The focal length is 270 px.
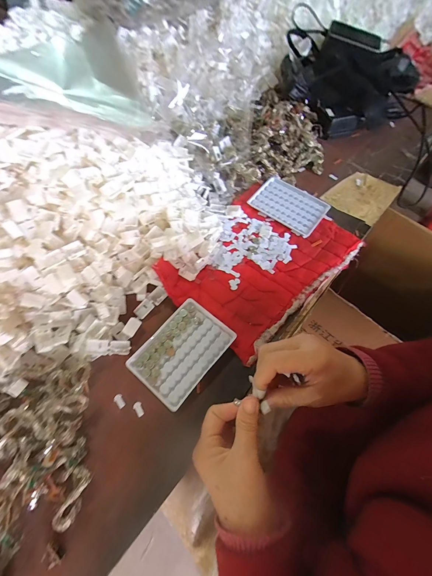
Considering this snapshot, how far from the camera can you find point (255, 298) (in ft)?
1.367

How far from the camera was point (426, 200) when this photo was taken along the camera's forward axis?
164.8 centimetres

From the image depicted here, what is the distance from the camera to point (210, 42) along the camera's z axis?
60.8 cm

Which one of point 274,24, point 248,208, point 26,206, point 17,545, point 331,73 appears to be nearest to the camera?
point 17,545

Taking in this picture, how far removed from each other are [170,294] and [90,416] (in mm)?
189

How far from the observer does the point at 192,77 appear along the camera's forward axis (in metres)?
0.604

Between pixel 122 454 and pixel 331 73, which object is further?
pixel 331 73

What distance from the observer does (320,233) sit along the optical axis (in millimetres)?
476

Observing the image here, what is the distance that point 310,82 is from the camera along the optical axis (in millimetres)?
600

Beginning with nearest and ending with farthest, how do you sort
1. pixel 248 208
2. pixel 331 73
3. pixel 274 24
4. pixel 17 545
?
1. pixel 17 545
2. pixel 248 208
3. pixel 331 73
4. pixel 274 24

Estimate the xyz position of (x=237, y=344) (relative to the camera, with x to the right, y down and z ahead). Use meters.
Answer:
(0.030, 0.081, 0.378)

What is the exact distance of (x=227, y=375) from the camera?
363mm

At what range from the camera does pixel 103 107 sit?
0.547 m

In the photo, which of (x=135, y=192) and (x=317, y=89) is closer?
(x=135, y=192)

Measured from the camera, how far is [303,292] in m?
0.420

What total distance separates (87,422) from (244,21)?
0.894 m

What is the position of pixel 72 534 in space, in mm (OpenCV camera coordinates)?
(-151, 258, 279)

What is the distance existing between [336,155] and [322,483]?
0.604 metres

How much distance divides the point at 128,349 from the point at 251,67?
681 millimetres

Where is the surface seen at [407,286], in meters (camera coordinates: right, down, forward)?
(0.644, -0.004, 0.895)

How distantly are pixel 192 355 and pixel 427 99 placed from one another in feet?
3.205

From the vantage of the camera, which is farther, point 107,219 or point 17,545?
point 107,219

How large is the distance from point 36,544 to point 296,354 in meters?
0.333
